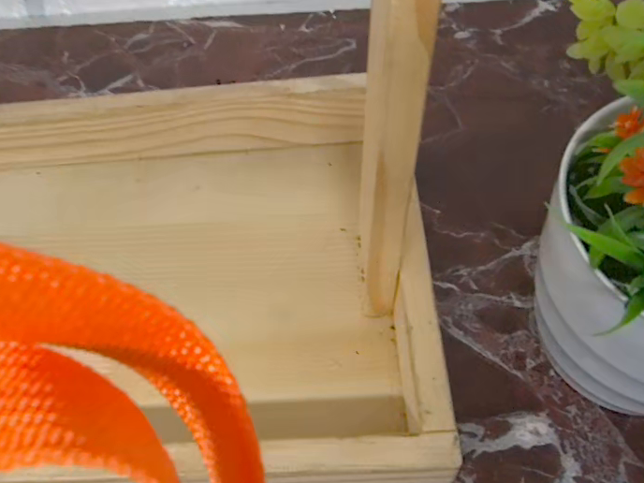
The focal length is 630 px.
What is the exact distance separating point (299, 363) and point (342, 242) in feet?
0.27

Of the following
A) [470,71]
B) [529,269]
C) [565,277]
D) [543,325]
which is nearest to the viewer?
[565,277]

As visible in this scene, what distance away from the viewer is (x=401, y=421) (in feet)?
1.16

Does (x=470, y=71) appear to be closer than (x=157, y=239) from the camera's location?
No

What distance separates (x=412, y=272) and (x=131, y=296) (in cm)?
27.5

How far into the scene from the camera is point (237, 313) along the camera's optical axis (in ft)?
1.26

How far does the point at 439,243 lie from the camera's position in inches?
16.38

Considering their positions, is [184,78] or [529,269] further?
[184,78]

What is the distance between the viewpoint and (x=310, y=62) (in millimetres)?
500

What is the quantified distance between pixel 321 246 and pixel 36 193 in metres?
0.21

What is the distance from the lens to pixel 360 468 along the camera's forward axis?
0.29m

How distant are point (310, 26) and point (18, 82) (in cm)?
24.5

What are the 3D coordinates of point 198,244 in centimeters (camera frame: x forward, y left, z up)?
(40.9, 8.4, -0.2)

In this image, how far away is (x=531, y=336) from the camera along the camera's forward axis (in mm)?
384

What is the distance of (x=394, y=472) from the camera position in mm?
298

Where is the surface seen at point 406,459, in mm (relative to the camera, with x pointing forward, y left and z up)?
(295, -36, -93)

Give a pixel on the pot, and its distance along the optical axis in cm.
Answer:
(623, 353), 28.7 cm

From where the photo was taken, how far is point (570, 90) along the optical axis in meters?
0.48
